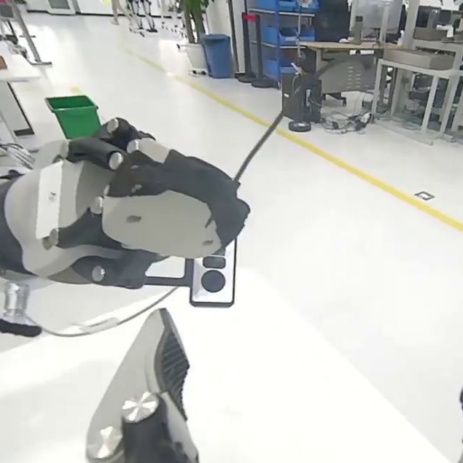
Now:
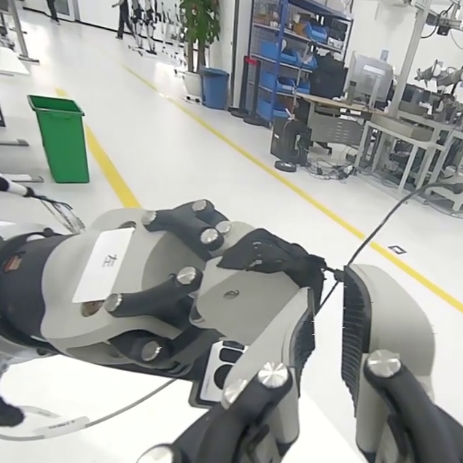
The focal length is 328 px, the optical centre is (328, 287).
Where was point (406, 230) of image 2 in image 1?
[433, 173]
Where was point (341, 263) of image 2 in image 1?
[363, 219]
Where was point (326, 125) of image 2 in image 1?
[336, 72]
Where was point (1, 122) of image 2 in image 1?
[30, 130]
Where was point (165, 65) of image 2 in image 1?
[167, 42]
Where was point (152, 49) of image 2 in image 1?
[152, 27]
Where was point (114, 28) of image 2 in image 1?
[111, 12]
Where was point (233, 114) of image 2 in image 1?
[241, 80]
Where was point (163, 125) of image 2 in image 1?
[175, 105]
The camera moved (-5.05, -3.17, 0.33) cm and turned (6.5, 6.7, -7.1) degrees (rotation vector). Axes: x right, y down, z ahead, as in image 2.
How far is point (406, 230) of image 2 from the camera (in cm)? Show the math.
Match in image 1: (433, 173)
Lens distortion: small
With the camera's turn undone = (433, 173) rotated by (-6.5, -6.7, 7.1) degrees = (400, 227)
Parallax in x = 400 − 406 = -6 px, too small to triangulate
Depth ≈ 303.3 cm
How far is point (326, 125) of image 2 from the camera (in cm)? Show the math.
Match in image 1: (336, 72)
Lens distortion: small
With the camera's turn undone = (336, 72) rotated by (-6.5, -6.7, 7.1) degrees = (321, 122)
Parallax in x = 321 − 326 = -5 px, too small to triangulate
Depth ≈ 405.2 cm
